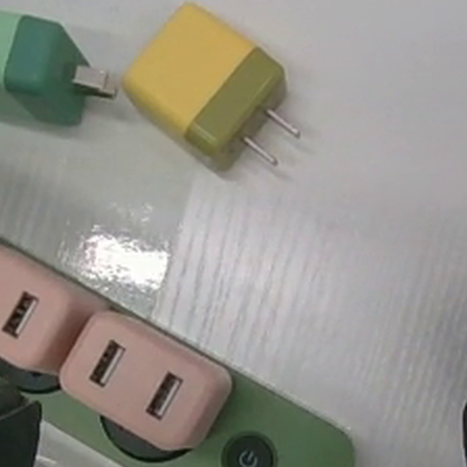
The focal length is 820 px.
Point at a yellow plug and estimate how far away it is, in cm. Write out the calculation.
Position in the image: (199, 78)
Opposite edges: (184, 140), (254, 47)
Apparent size = √((254 − 184)² + (140 − 47)²) = 116 px
Physical size ≈ 4.0 cm
Distance from the camera = focal length × physical size ÷ apparent size = 820 × 4.0 ÷ 116 = 28.3 cm
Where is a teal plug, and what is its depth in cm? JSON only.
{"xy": [9, 65], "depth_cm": 27.0}
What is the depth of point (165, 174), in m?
0.305
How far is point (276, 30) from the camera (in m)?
0.308
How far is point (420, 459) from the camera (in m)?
0.286
